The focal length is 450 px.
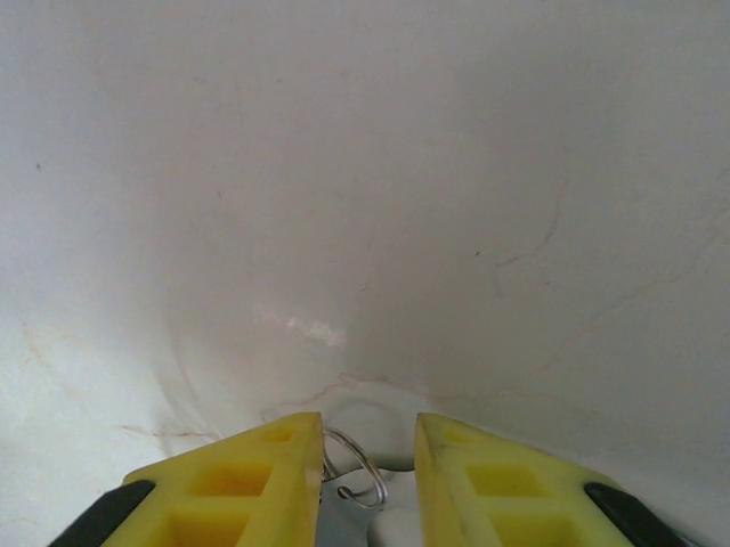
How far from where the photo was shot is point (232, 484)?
7.3 centimetres

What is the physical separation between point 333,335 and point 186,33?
0.233ft

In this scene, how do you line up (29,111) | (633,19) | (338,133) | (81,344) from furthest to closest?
1. (81,344)
2. (29,111)
3. (338,133)
4. (633,19)

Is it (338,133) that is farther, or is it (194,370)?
(194,370)

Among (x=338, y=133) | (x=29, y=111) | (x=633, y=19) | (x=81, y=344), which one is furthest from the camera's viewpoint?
(x=81, y=344)

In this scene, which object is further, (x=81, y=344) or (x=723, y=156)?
(x=81, y=344)

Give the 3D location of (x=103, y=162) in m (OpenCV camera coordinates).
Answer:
(-0.063, -0.027, 0.109)

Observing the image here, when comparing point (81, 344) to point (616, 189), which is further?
point (81, 344)

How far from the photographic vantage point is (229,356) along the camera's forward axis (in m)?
0.116

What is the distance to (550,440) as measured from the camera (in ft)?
0.312

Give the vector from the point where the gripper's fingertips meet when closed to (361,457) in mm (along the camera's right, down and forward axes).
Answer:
(-2, 13, 19)

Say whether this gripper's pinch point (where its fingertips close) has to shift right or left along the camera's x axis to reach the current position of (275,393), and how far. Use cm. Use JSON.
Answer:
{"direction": "left", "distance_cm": 2.4}

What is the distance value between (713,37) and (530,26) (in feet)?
0.084

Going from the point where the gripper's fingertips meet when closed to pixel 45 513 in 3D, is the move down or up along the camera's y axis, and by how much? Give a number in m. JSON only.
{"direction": "down", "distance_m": 0.061}

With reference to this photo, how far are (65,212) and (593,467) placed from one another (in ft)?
0.467

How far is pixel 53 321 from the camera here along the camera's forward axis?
0.135 metres

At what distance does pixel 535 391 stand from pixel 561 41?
6.5 centimetres

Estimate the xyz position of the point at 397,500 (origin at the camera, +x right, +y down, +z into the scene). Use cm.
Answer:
(0.9, 5.8, 11.4)

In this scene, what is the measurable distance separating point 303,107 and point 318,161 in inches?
0.42

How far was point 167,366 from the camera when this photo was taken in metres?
0.125

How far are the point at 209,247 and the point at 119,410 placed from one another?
0.230 ft

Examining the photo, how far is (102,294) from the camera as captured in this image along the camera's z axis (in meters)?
0.124

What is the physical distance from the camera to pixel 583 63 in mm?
71

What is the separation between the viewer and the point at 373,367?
10.3 cm

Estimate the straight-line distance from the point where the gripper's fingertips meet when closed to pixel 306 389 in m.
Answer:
0.024

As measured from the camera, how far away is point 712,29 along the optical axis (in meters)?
0.065

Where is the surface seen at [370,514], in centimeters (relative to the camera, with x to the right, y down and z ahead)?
(0.2, 6.4, 11.8)
